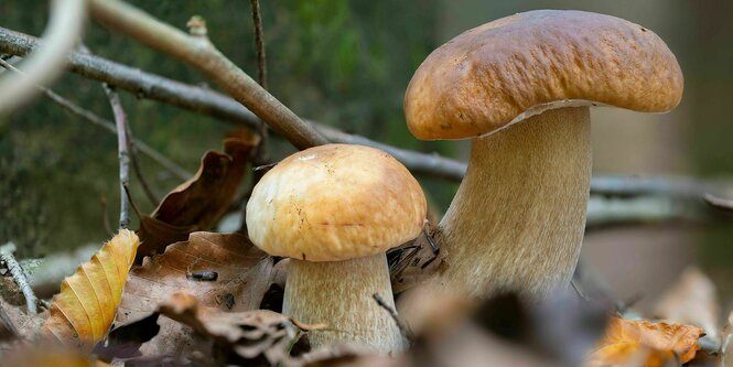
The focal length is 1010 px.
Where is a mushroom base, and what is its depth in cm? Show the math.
Location: (520, 208)
Edges: (476, 294), (573, 107)
Apparent size = √((573 − 476)² + (294 − 107)²) = 211 px
Physical size ≈ 8.8 cm
Distance from the camera = focal length × physical size ÷ apparent size = 1010 × 8.8 ÷ 211 = 42.1 cm
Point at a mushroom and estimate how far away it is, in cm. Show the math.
Location: (530, 136)
Edges: (464, 292), (581, 12)
Apparent size = √((581 − 464)² + (292 − 12)²) = 303 px
Physical size ≈ 11.8 cm
Distance from the camera = focal length × physical size ÷ apparent size = 1010 × 11.8 ÷ 303 = 39.3 cm
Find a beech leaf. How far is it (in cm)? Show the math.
Location: (187, 278)
Edges: (117, 317), (267, 256)
Apparent size = √((267 − 117)² + (317 − 256)²) = 162 px
Physical size ≈ 6.7 cm
Distance from the camera = focal length × physical size ÷ apparent size = 1010 × 6.7 ÷ 162 = 41.8 cm
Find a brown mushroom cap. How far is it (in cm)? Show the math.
Location: (539, 72)
Edges: (407, 92), (671, 54)
Apparent size = √((671 − 407)² + (92 − 54)²) = 267 px
Physical size ≈ 10.0 cm
Distance from the camera = focal length × physical size ÷ apparent size = 1010 × 10.0 ÷ 267 = 37.8 cm
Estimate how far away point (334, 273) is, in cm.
38.8
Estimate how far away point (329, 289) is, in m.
0.39
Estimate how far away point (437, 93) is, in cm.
37.8
